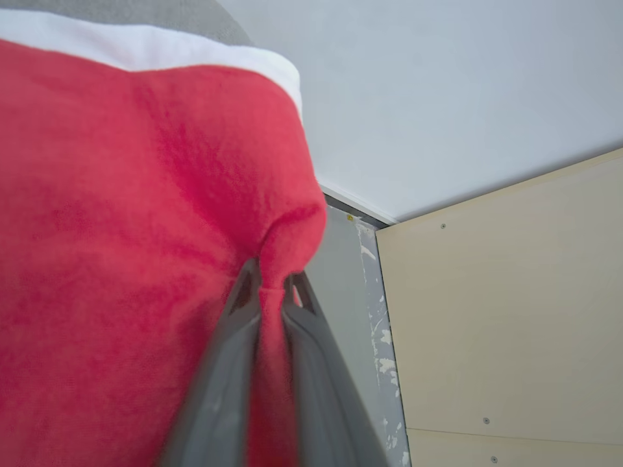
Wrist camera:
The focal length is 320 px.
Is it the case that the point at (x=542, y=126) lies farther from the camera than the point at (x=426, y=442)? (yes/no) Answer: No
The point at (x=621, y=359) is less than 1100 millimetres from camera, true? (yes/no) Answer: Yes
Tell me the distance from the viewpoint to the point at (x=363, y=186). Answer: About 801 millimetres.
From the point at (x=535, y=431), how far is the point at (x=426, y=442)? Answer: Approximately 261 millimetres.
